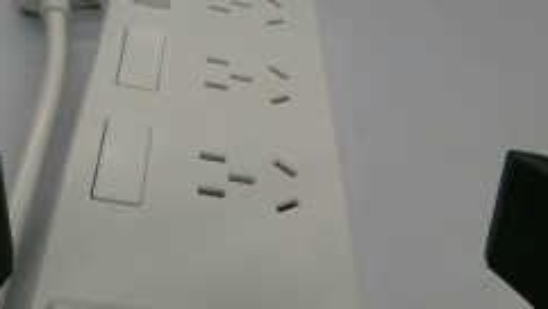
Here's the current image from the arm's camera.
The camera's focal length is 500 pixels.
What depth would a depth sensor at the camera report for pixel (73, 246)?
(A) 6.4 cm
(B) 11.9 cm
(B)
What's the depth to pixel (355, 60)?
(A) 6.4 cm
(B) 12.6 cm
(C) 24.6 cm
(C)
depth from camera for pixel (203, 80)
(A) 121.8 cm
(B) 63.1 cm
(C) 16.9 cm
(D) 32.7 cm
(C)
